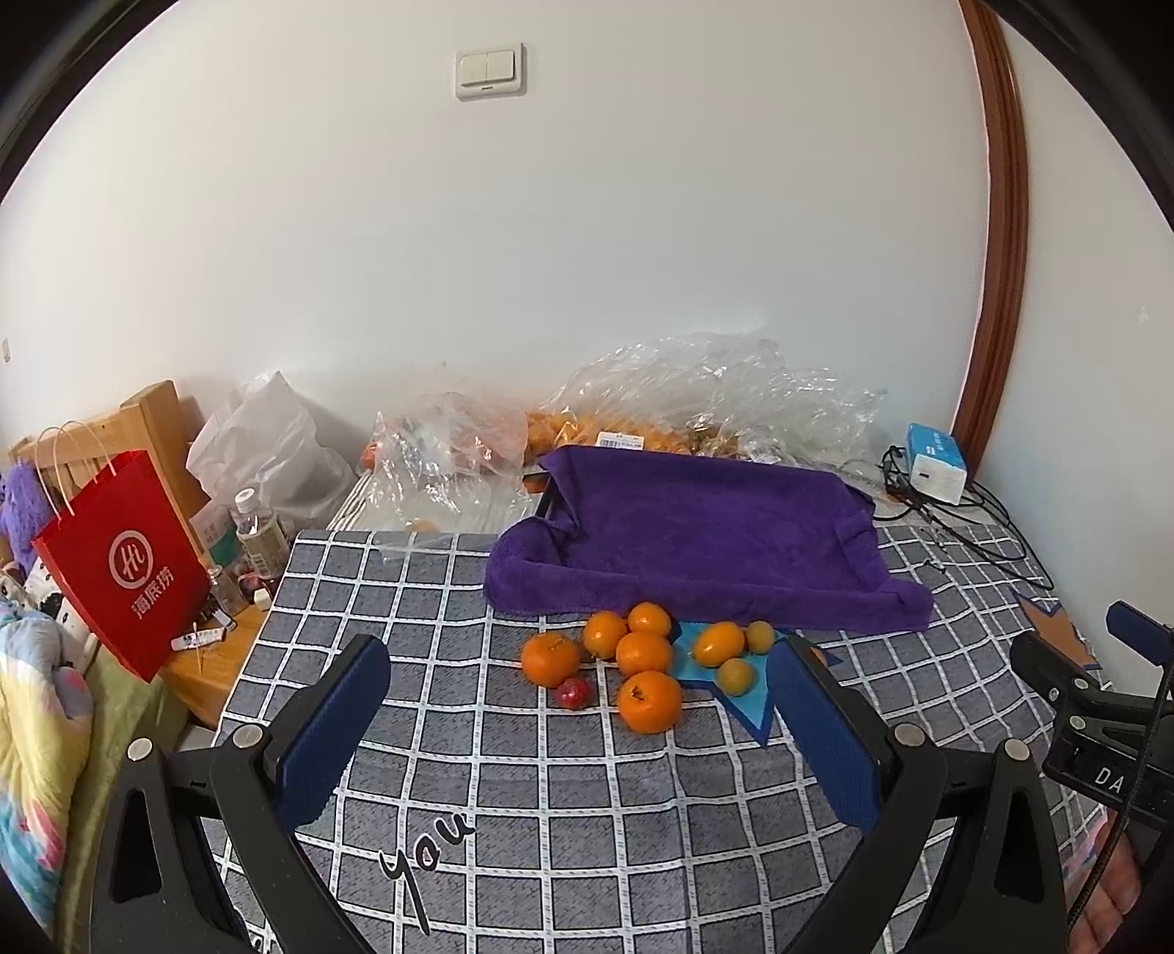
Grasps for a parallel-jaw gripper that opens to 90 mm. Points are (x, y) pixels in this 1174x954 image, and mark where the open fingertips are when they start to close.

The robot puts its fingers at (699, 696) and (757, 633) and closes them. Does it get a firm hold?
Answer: No

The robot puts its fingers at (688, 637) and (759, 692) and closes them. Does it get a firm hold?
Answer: Yes

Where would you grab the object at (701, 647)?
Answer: [[695, 632], [759, 693]]

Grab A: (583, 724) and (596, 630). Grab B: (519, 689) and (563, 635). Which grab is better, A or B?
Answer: B

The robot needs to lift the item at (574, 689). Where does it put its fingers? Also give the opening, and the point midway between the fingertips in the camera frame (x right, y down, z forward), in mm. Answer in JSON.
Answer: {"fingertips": [[539, 718], [556, 625]], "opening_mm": 80, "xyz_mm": [-22, 110, 300]}

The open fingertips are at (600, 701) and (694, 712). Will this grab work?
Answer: Yes

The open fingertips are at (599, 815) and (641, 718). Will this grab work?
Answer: No

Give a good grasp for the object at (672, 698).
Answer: [[600, 699], [694, 721]]

